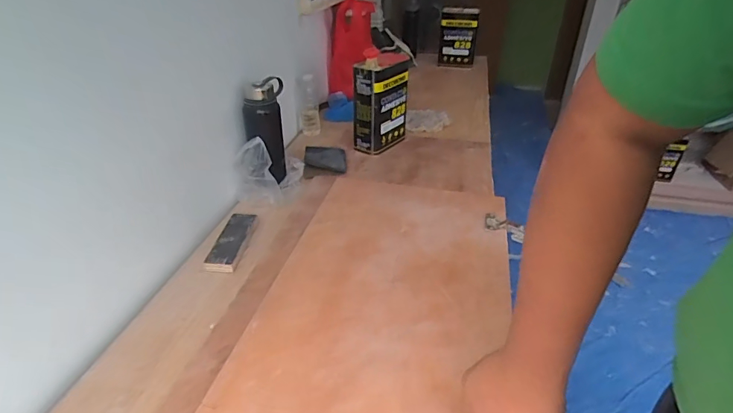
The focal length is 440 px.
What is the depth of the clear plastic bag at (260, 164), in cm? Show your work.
Edge pixels: (235, 168), (304, 168)
Real size ≈ 16.7 cm
Apparent size = 304 − 235 = 69 px
Distance = focal length × real size ÷ apparent size = 440 × 16.7 ÷ 69 = 106.5 cm
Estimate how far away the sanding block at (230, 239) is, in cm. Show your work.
Edge pixels: (246, 213), (215, 272)
Real size ≈ 13.7 cm
Apparent size = √((246 − 215)² + (272 − 213)²) = 67 px
Distance = focal length × real size ÷ apparent size = 440 × 13.7 ÷ 67 = 90.0 cm
